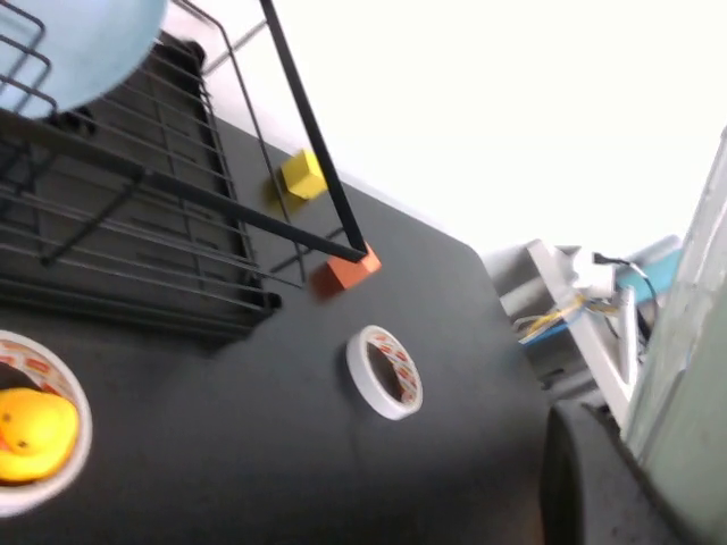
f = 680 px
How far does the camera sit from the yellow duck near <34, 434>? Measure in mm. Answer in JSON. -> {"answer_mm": 342}
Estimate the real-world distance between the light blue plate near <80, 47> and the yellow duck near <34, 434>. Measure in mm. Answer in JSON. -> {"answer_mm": 225}
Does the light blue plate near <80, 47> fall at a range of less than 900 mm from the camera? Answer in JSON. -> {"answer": true}
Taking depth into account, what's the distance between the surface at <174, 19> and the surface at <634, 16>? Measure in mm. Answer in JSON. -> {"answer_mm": 555}
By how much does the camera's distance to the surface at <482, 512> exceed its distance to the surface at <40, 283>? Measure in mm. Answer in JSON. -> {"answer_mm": 330}
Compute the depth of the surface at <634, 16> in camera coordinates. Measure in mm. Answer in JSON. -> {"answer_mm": 852}
